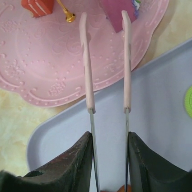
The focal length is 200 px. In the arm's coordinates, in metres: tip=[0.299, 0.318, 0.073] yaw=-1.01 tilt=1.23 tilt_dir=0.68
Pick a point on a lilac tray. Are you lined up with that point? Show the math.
Lilac tray: at (151, 121)
Going straight down, the gripper lands at: (129, 146)
Offset right in the image ≈ 0.023 m
Offset up in the image ≈ 0.024 m
Image right, in the arm's axes = (cos(yaw), sin(yaw)) = (cos(-1.01), sin(-1.01)) = (0.532, -0.847)
Image up, in the arm's axes = (-sin(yaw), cos(yaw)) = (0.847, 0.532)
Move = offset right × image right + offset up × image up = 0.023 × (0.532, -0.847) + 0.024 × (0.847, 0.532) = (0.033, -0.007) m
Target = tip + move = (0.299, 0.318) + (0.033, -0.007) = (0.332, 0.311) m
Distance to move = √(0.033² + (-0.007)²) = 0.034 m
Lined up (within 0.02 m)? 0.034 ≥ 0.02, so no
